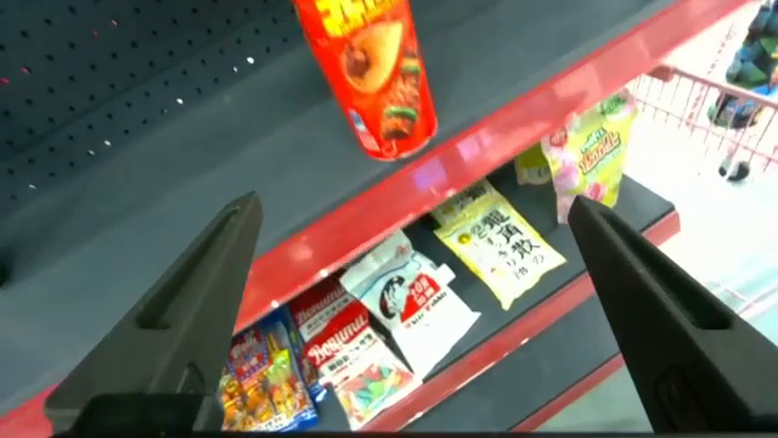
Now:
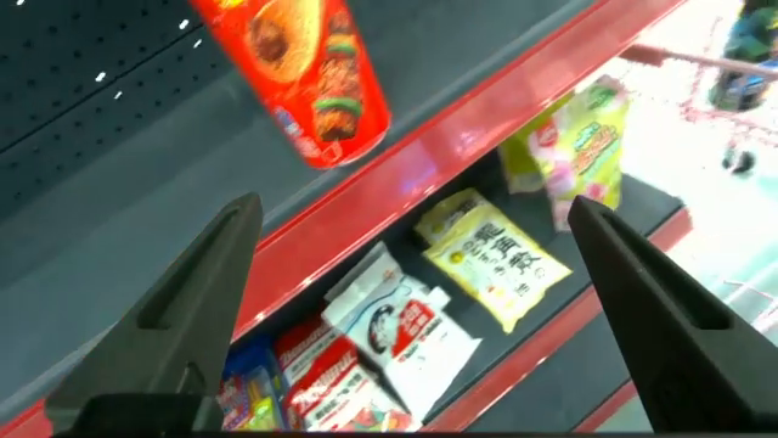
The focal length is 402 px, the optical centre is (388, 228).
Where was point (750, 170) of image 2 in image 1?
[743, 179]
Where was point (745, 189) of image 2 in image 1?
[738, 195]
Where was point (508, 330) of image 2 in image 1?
[506, 307]
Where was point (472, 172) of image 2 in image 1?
hidden
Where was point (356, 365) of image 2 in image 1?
[368, 327]
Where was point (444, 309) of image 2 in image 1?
[449, 284]
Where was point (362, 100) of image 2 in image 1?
[419, 110]
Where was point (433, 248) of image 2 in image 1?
[443, 229]
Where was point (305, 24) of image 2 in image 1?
[387, 51]
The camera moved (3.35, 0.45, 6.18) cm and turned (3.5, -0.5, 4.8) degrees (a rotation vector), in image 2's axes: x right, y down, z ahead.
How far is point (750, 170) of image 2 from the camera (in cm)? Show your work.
Match in image 1: (743, 179)
Lens distortion: small
Without the rotation = (743, 179) rotated by (-3.5, 0.5, -4.8) degrees = (742, 174)
Shift in x = 742 - 750 = -8 px, too small to triangulate
Depth ≈ 109.6 cm
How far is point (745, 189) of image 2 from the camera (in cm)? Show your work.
Match in image 1: (738, 195)
Lens distortion: small
Without the rotation = (738, 195) rotated by (-3.5, 0.5, -4.8) degrees = (739, 190)
Shift in x = 739 - 745 = -6 px, too small to triangulate
Depth ≈ 108.0 cm
